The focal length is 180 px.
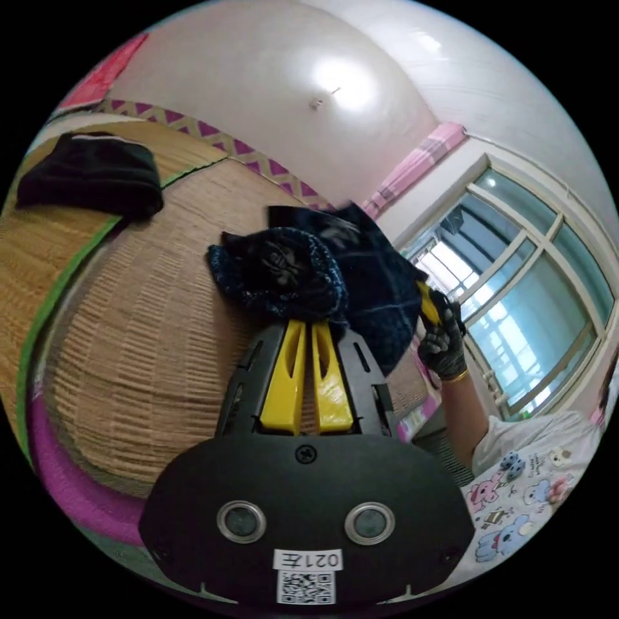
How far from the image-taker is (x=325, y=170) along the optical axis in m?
1.726

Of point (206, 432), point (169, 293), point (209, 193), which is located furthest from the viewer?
point (209, 193)

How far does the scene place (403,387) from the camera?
1.684 feet

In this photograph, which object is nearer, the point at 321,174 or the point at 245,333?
the point at 245,333

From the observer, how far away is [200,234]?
0.320m

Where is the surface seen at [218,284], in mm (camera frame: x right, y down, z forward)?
(-155, -52, 279)

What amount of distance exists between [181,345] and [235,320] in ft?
0.312

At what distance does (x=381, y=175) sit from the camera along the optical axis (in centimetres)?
179.4

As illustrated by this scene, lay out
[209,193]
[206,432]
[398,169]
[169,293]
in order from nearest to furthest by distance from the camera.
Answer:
[206,432] < [169,293] < [209,193] < [398,169]

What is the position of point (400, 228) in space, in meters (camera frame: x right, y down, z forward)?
(1.028, -0.987, 1.789)

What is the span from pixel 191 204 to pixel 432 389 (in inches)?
48.15

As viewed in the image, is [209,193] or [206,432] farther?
[209,193]

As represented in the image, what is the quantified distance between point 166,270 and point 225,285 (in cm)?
9.9

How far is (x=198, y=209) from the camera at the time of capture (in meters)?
0.366

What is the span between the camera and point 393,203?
1869 mm

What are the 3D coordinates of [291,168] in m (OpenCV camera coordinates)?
(-0.222, -1.638, 1.635)

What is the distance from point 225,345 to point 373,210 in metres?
2.348

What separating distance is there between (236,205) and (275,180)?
63.18 inches

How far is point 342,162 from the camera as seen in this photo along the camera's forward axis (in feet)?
5.453

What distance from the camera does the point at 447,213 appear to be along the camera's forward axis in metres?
1.584

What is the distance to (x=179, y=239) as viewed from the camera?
268 millimetres

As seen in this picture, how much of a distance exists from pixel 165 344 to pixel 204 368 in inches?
2.10

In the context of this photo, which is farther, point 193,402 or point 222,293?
point 222,293
